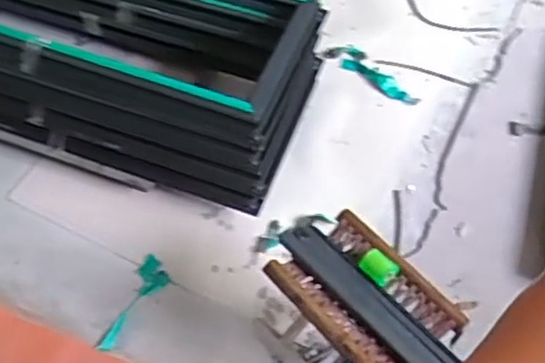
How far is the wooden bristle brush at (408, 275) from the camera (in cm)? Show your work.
Edge pixels: (334, 220), (463, 332)
Actual size parallel to the image plane: about 33.2 cm
Apparent size = sqrt((463 - 334)^2 + (332 - 220)^2) = 171 px
Focal length: about 650 px
Distance from the camera = focal length * actual size / apparent size = 650 * 33.2 / 171 = 126.2 cm
